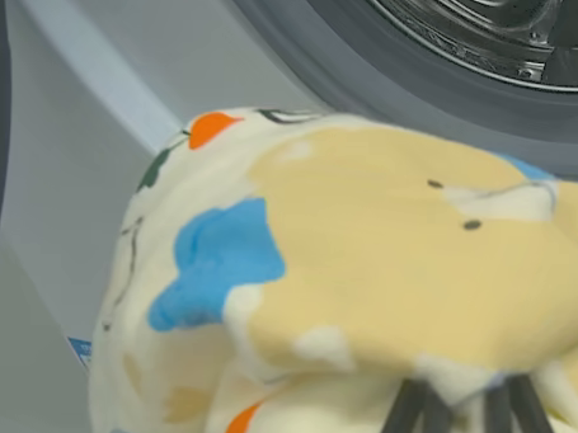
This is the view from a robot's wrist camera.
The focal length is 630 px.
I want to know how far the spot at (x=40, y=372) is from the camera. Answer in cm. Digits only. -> 61.3
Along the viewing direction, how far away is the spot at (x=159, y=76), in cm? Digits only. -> 31.9
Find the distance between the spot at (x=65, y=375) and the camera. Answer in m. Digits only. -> 0.606
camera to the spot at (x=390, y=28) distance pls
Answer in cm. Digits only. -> 28.4
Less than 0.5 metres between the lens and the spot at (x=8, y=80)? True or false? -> true
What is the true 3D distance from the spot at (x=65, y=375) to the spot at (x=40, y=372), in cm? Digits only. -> 2.3
